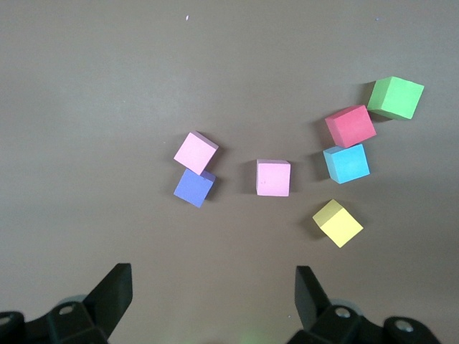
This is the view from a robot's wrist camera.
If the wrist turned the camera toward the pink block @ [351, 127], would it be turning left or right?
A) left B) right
B
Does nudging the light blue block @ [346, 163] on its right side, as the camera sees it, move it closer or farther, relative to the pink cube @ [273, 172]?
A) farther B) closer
B
